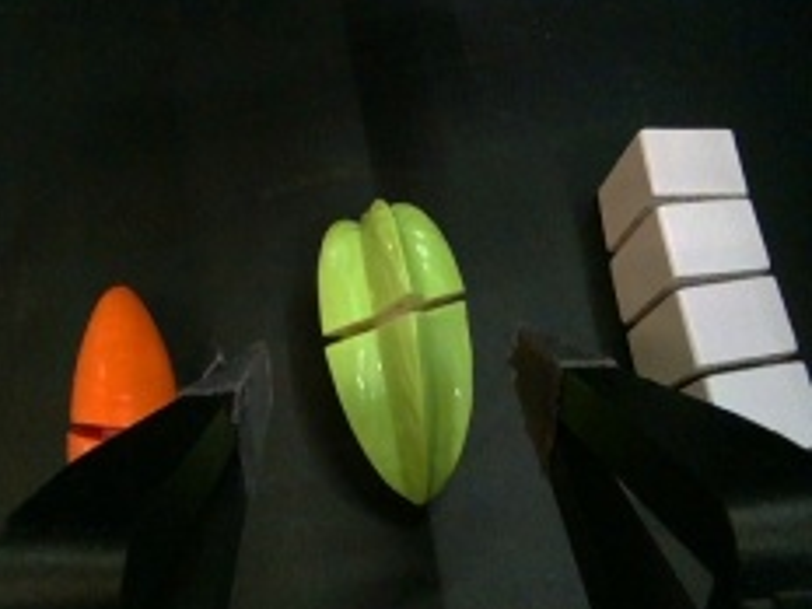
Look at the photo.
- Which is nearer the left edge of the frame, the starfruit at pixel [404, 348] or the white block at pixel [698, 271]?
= the starfruit
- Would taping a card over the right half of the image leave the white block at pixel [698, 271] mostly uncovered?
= no
